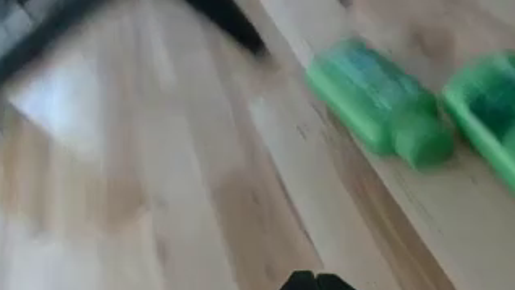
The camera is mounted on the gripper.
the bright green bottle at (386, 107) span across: 37 millimetres
